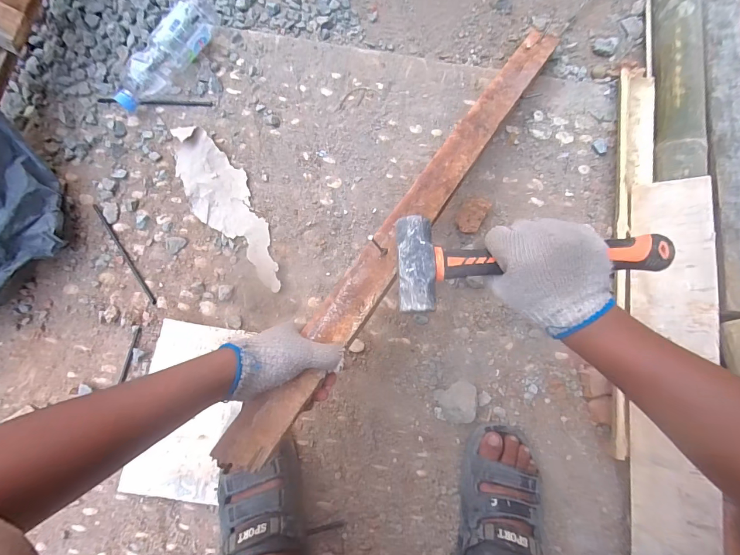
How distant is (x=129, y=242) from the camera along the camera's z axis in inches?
23.93

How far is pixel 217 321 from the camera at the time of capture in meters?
0.59

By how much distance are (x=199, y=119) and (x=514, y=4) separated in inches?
25.49

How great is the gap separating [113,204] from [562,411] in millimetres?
836

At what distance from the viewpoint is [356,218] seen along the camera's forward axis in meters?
0.62

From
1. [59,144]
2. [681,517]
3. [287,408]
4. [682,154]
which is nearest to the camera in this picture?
[287,408]

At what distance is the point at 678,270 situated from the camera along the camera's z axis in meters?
0.52

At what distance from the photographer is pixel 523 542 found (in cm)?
45.4

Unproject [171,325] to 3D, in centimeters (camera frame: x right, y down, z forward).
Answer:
(-32.1, 7.8, 56.8)

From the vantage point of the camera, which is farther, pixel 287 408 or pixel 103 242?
pixel 103 242

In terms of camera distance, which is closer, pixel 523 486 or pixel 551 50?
pixel 523 486

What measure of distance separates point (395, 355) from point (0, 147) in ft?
2.22

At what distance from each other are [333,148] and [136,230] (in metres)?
0.37

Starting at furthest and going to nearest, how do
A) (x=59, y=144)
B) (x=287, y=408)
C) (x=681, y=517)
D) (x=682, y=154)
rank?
1. (x=59, y=144)
2. (x=682, y=154)
3. (x=681, y=517)
4. (x=287, y=408)

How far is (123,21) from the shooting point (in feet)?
2.17

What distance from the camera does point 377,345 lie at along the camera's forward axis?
1.918 ft

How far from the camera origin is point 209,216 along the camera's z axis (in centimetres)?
60.3

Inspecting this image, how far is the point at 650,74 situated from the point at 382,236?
0.61 metres

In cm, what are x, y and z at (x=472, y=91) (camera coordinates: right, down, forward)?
(19.0, -34.4, 65.0)

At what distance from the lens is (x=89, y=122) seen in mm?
636

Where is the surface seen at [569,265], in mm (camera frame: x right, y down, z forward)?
(184, -11, 326)

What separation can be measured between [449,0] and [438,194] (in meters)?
0.48

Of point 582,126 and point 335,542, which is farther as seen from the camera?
point 582,126
